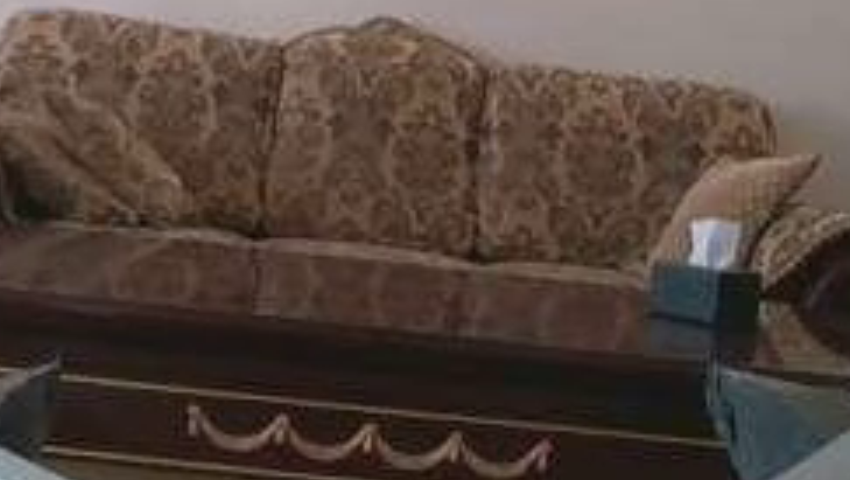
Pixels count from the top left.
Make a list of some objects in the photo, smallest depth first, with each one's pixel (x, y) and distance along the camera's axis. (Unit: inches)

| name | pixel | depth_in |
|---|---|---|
| tissue box | [683, 292] | 80.0 |
| brown floral pillow | [71, 155] | 118.1 |
| brown floral pillow | [753, 194] | 121.1 |

